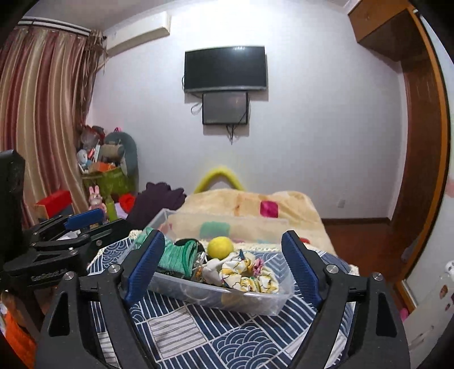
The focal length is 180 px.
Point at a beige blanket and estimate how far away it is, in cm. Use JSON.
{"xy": [295, 208], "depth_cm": 78.2}
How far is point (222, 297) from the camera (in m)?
0.195
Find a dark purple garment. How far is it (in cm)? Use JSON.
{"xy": [158, 196], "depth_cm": 90.3}
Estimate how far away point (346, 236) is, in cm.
141.3
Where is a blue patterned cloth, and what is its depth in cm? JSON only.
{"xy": [201, 337], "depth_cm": 18.1}
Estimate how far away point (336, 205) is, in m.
1.560
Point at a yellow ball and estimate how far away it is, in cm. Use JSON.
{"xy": [220, 247], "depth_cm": 28.5}
